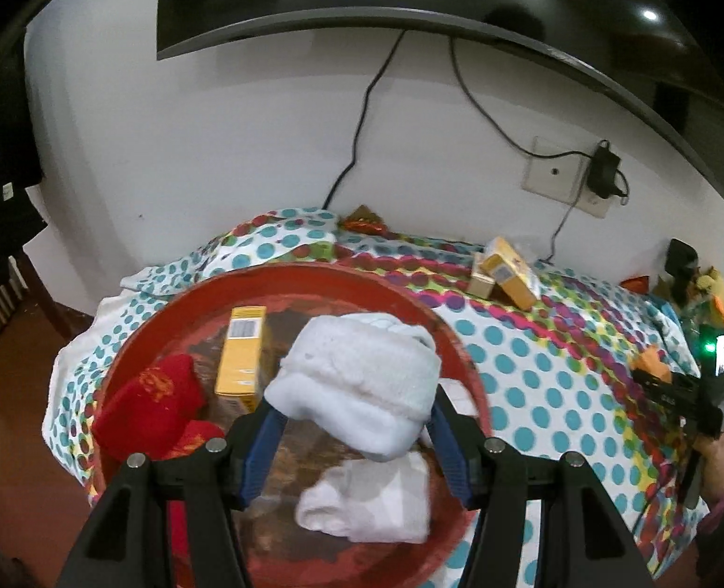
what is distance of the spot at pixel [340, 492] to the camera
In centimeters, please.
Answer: Around 13.8 centimeters.
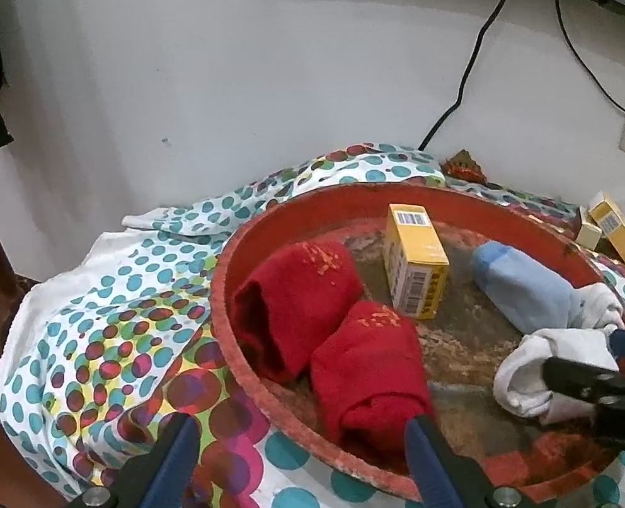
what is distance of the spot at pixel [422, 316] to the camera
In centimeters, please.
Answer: Around 27.6 centimeters.
